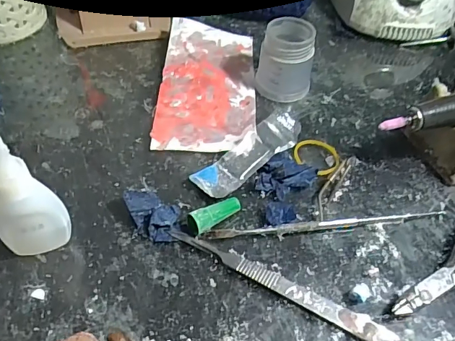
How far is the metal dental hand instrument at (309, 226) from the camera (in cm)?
26.3
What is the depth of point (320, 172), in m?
0.30
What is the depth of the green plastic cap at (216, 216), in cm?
25.7
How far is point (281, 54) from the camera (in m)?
0.32
